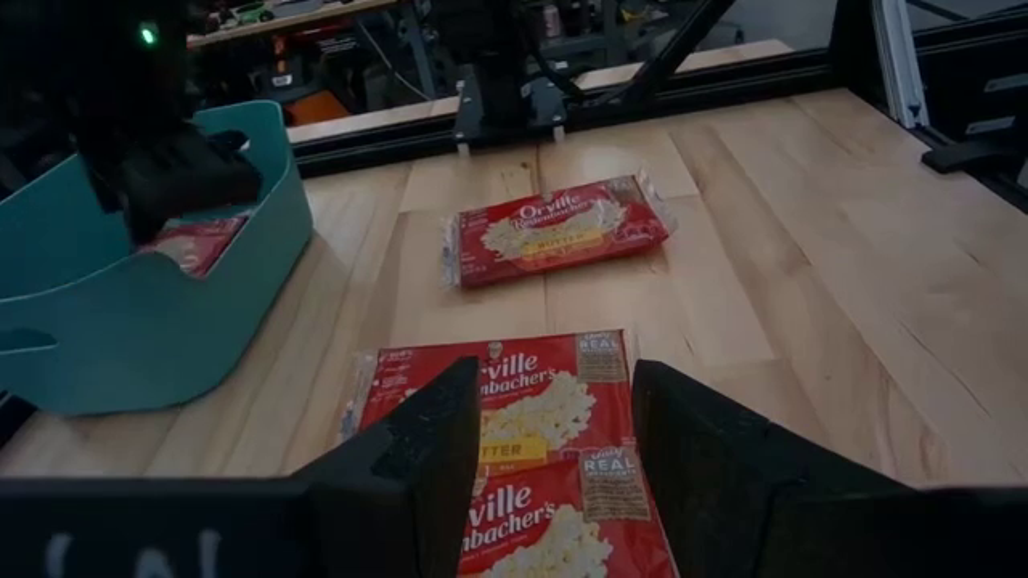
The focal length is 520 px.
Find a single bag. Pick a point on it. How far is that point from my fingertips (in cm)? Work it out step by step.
Where the fingertips would meet: pixel (565, 384), depth ≈ 11.0 cm
Single bag: pixel (553, 230), depth ≈ 41.3 cm
Ahead = object depth − fingertip depth = 41.3 − 11.0 = 30.3 cm
Right of the fingertips ≈ 1.8 cm
Down from the fingertips ≈ -6.9 cm
Distance = √(ahead² + right² + down²) = √(30.3² + 1.8² + (-6.9)²) = 31.1 cm
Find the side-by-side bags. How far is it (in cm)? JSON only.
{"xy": [514, 402], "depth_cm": 29.3}
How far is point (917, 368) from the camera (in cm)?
27.8
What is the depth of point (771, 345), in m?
0.31
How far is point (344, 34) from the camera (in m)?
2.82
